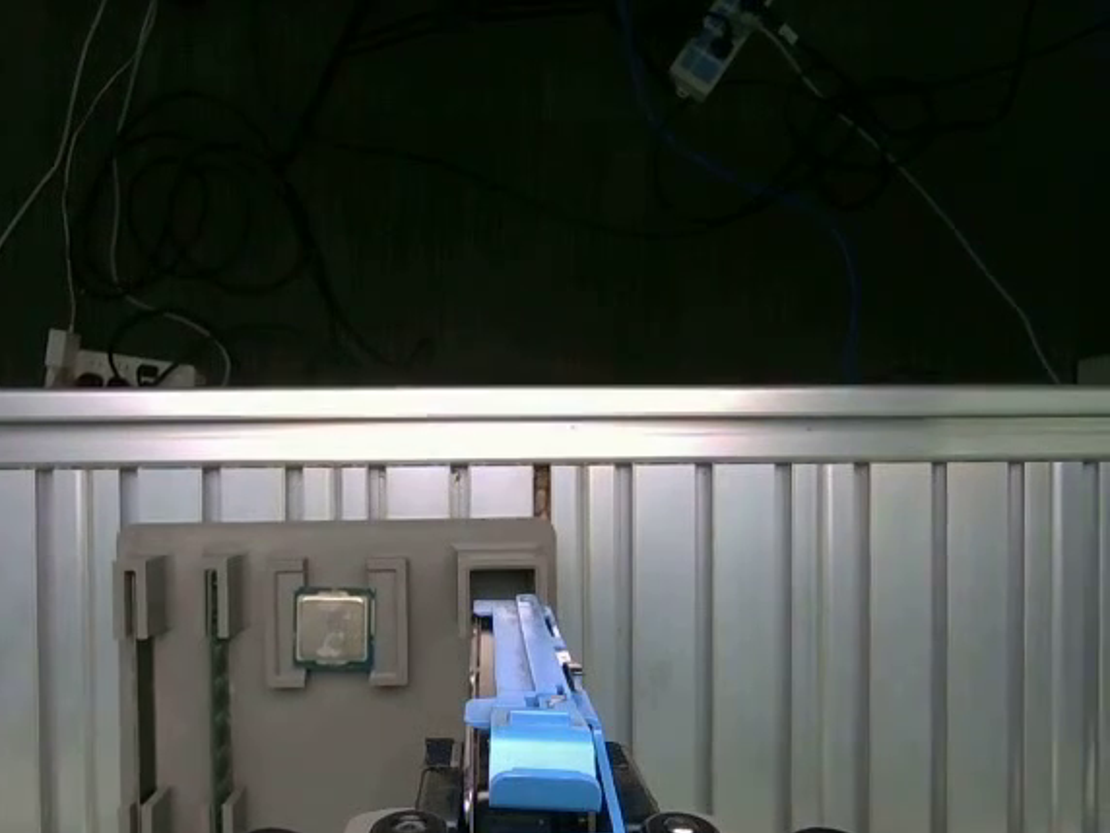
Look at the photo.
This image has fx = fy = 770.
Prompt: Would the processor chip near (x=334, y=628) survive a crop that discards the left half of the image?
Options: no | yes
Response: no

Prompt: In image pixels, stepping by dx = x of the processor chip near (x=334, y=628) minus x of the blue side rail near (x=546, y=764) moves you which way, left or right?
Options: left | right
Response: left

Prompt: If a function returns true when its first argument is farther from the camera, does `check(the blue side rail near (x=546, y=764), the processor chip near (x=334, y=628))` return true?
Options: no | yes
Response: no

